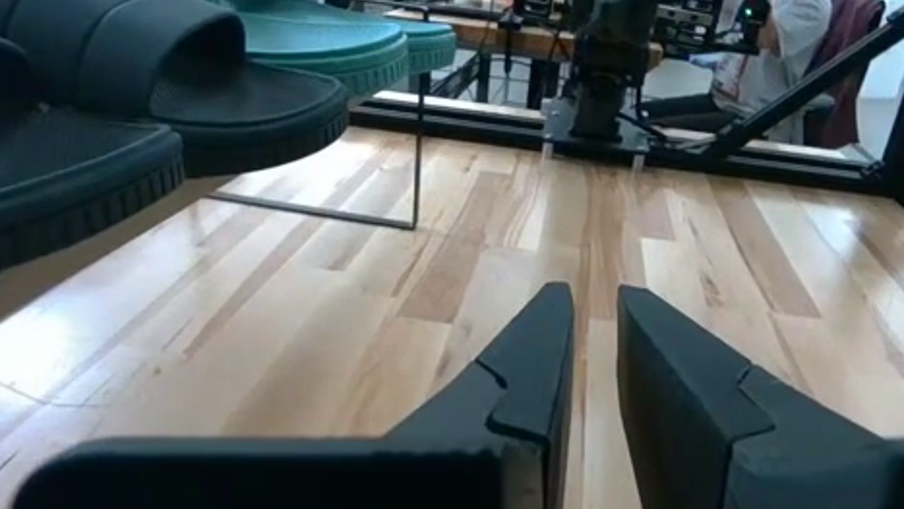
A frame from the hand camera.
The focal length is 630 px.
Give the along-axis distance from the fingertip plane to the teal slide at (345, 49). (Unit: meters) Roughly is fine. 0.21 m
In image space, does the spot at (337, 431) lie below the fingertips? Yes
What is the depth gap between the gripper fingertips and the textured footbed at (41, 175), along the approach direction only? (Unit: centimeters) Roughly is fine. 5 cm
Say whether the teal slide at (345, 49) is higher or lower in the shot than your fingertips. Higher
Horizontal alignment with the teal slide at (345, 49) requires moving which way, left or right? Left
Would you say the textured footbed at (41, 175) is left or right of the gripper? Left
